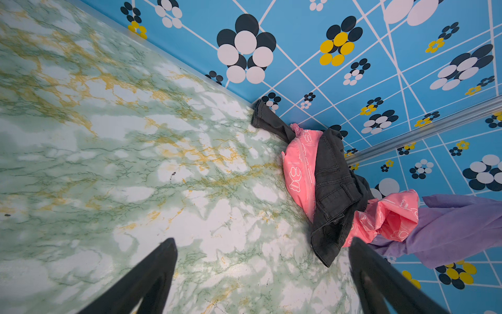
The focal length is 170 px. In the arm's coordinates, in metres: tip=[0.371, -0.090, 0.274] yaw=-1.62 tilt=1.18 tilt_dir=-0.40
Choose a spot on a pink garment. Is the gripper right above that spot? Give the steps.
Pink garment: pixel (298, 158)
Where the gripper would land: (144, 263)
Gap right in the image ≈ 0.315 m
Gap up in the image ≈ 0.251 m
Image right, in the arm's axes = (cos(yaw), sin(yaw)) = (cos(-1.62), sin(-1.62)) = (-0.049, -0.999)
Image up, in the arm's axes = (-sin(yaw), cos(yaw)) = (0.999, -0.049)
Move = gap right × image right + gap up × image up = 0.315 × (-0.049, -0.999) + 0.251 × (0.999, -0.049) = (0.235, -0.327) m
Target = tip + move = (0.371, -0.090) + (0.235, -0.327) = (0.606, -0.417) m
Length of the move = √(0.235² + (-0.327)²) = 0.403 m
Lined up (within 0.02 m)? 0.403 ≥ 0.02, so no
